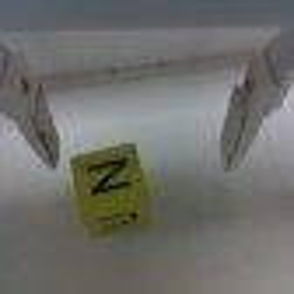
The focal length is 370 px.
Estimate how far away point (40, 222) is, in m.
0.21
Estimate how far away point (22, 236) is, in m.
0.20
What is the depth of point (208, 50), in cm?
25.2
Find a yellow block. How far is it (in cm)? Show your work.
Location: (113, 190)
Opposite edges: (79, 197), (144, 181)
Size in the image = sqrt((144 - 79)^2 + (197 - 181)^2) = 67 px
Physical size: about 3.2 cm
Distance from the camera = focal length * physical size / size in the image = 370 * 3.2 / 67 = 17.7 cm
